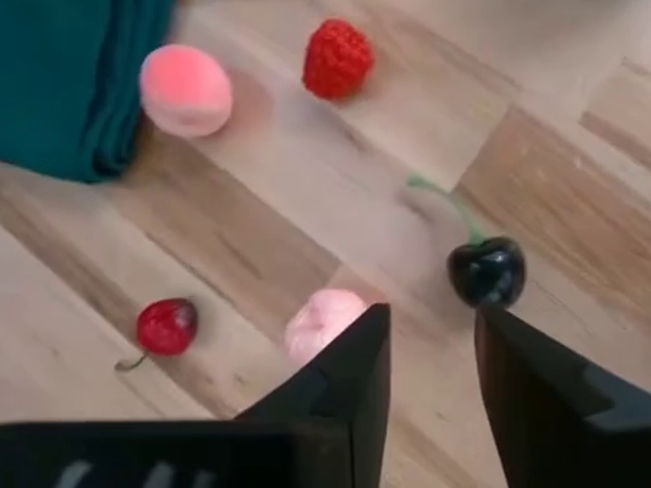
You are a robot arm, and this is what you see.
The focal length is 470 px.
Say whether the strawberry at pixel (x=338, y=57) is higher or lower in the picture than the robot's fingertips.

higher

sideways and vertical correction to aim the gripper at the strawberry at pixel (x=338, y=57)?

left: 2.9 cm, up: 5.9 cm

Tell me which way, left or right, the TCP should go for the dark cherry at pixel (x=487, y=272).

right

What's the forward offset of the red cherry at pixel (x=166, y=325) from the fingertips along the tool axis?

6.2 cm

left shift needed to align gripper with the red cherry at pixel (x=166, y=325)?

yes

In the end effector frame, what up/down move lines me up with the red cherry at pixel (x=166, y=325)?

down: 3.9 cm

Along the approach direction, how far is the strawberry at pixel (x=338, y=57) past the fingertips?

7.1 cm

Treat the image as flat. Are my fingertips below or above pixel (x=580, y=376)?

above

